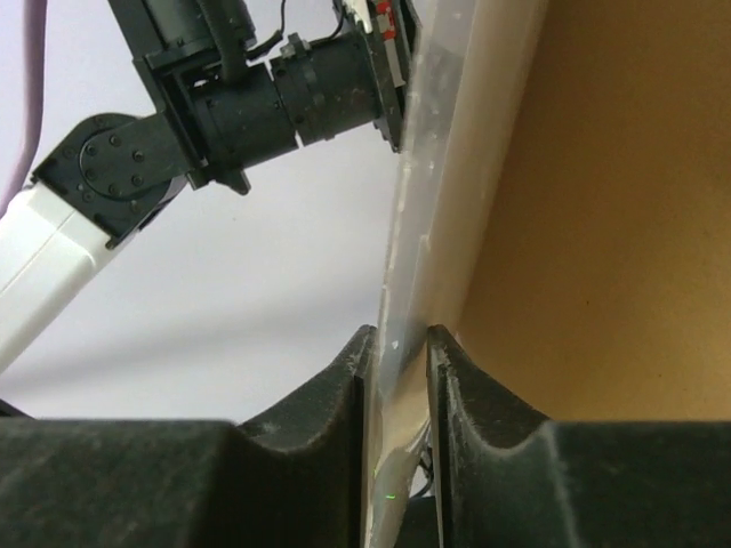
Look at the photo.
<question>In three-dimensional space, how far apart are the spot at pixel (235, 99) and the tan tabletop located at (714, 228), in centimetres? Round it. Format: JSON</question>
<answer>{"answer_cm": 26}</answer>
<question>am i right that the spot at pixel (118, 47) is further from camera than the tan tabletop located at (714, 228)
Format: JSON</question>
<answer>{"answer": true}</answer>
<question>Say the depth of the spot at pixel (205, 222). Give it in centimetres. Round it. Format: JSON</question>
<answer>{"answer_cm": 55}</answer>
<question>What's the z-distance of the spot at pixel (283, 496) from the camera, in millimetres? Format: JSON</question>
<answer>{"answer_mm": 51}</answer>
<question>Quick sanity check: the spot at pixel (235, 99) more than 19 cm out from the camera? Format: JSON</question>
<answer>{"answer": true}</answer>
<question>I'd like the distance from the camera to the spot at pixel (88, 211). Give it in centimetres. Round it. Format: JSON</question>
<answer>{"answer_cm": 31}</answer>
